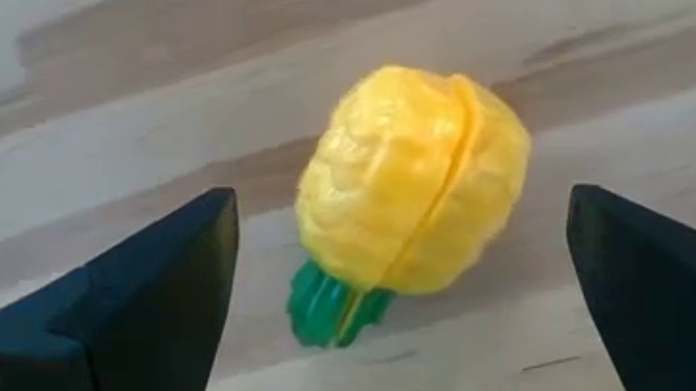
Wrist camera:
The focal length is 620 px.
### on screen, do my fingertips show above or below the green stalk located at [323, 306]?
above

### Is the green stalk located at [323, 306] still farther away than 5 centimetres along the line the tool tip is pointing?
no

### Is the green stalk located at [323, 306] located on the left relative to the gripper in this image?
yes

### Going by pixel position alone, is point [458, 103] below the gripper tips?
no

